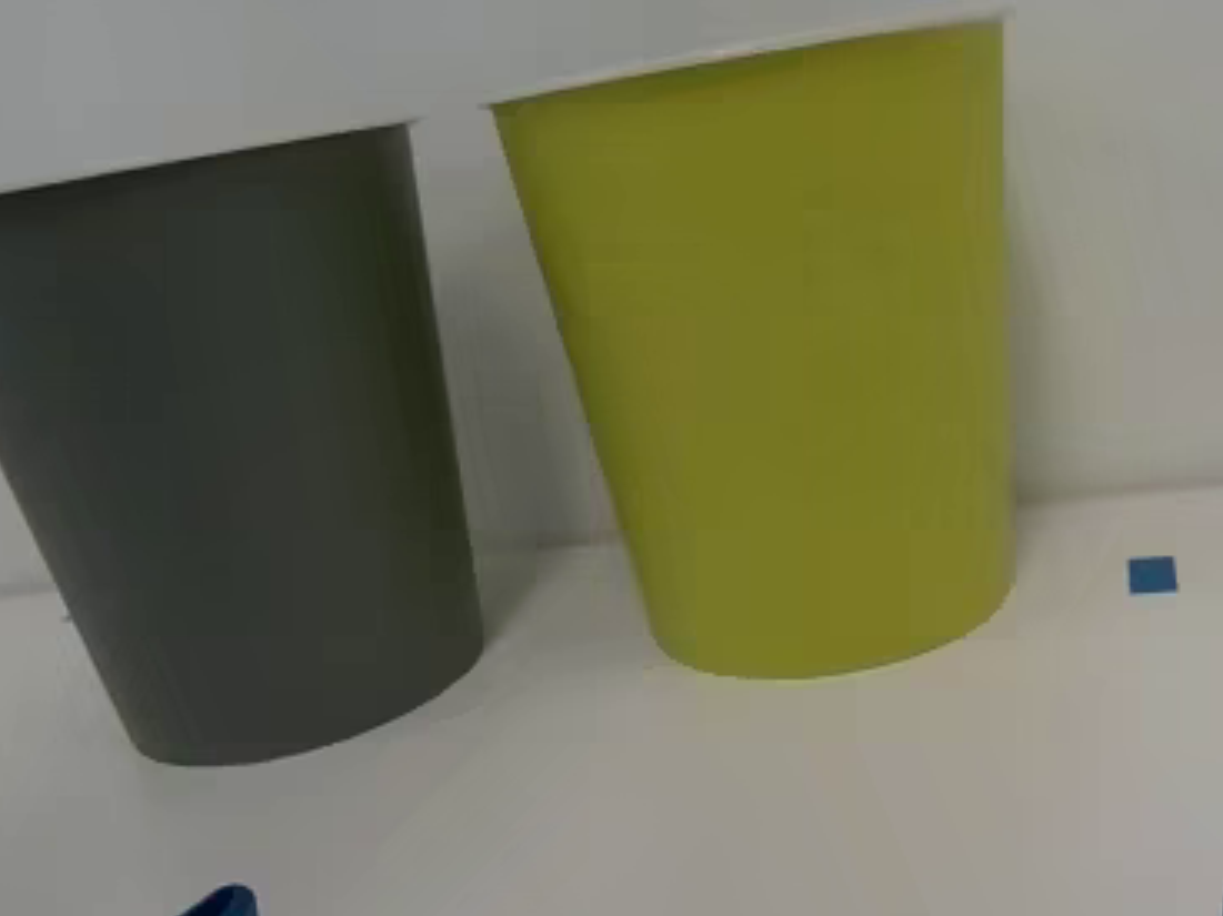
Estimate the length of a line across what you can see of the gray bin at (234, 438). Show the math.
Physical span ≈ 22.9 cm
Edge pixels: (167, 167), (266, 759)
Span in pixels = √((266 - 167)² + (759 - 167)²) = 600 px
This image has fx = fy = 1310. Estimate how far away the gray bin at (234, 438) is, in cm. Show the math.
Distance = focal length × physical span / span in pixels = 1310 × 22.9 / 600 = 50.0 cm
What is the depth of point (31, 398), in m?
0.455
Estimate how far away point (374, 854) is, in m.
0.437
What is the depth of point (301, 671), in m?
0.510
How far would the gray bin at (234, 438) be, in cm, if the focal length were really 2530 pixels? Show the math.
Distance = focal length × physical span / span in pixels = 2530 × 22.9 / 600 = 96.6 cm
